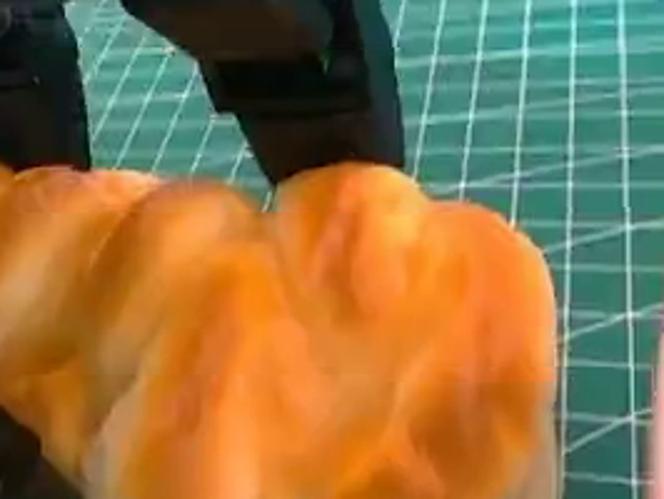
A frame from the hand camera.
How much is the distance from the long bread at (238, 377) to the spot at (1, 350)? Use inches. Digits only. -> 1.3
Depth to the spot at (448, 380), please. Use inches. Digits only. -> 4.8
From the camera, how far is the long bread at (238, 377)? Use inches. Digits only. -> 4.7
Who is nearer to the camera, the spot at (388, 355) or the spot at (198, 155)? -> spot at (388, 355)
For the spot at (168, 123) and the spot at (592, 195), how much farther from the camera is the first? Use inches. Digits only. -> 1.5
depth from camera for the spot at (161, 442)
Use inches. Digits only. -> 4.6
What's the depth of the spot at (1, 350) in this frame? Use inches. Digits only. -> 4.9
Please estimate how far the spot at (168, 123) lies from the spot at (388, 355). Use inches. Digits only. -> 4.5
